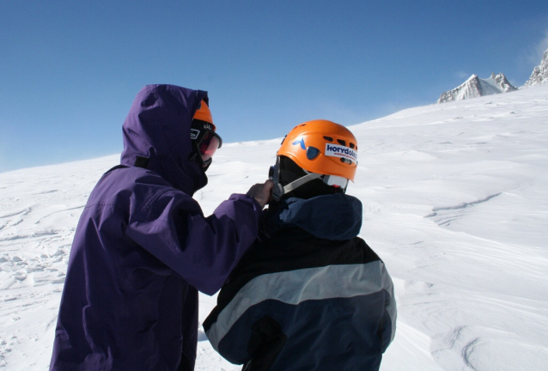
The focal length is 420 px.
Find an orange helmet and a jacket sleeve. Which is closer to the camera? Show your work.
Orange helmet: pixel (322, 149), depth: about 139.1 cm
Jacket sleeve: pixel (195, 235), depth: about 109.1 cm
Compare the depths: 109.1 < 139.1
Answer: jacket sleeve
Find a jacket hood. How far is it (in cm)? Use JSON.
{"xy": [164, 135], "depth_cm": 132.9}
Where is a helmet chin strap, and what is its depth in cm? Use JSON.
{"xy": [290, 185], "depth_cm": 134.5}
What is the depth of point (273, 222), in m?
1.27
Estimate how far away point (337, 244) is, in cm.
126.7
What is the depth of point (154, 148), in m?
1.31
